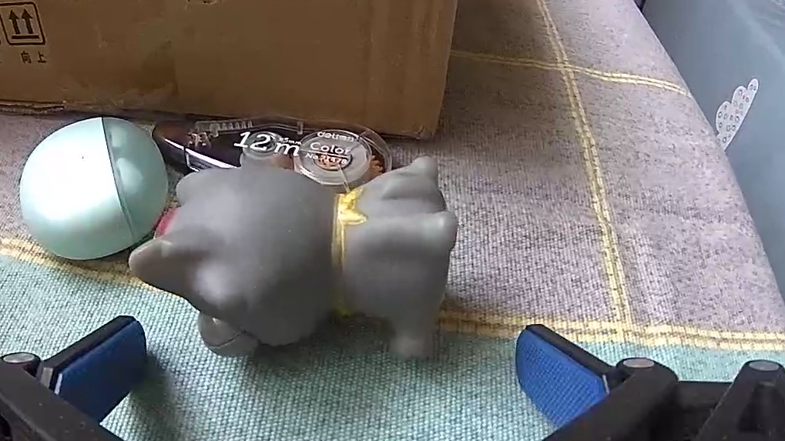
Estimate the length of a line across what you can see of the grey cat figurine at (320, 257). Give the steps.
Real span ≈ 6.7 cm
Edge pixels: (129, 257), (449, 257)
Span in the image = 449 - 129 = 320 px
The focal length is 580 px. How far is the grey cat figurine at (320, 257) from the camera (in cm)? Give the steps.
Depth = focal length * real span / span in the image = 580 * 6.7 / 320 = 12.1 cm
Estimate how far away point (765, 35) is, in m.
0.599
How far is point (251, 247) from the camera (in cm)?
11.5
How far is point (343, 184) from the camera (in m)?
0.184
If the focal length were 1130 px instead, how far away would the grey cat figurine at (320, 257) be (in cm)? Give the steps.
Depth = focal length * real span / span in the image = 1130 * 6.7 / 320 = 23.7 cm
